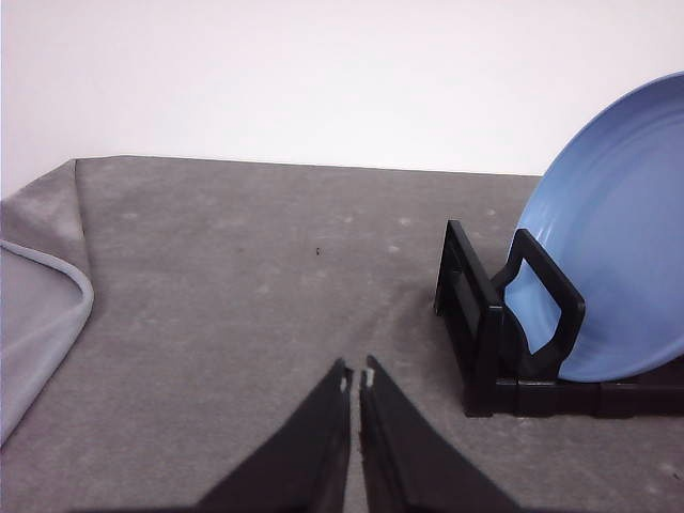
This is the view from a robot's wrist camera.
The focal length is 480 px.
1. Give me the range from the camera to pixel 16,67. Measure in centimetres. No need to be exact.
67 cm
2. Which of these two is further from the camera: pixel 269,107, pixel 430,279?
pixel 269,107
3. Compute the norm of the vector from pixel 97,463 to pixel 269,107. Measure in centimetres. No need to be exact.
54 cm
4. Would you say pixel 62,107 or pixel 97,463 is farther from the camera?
pixel 62,107
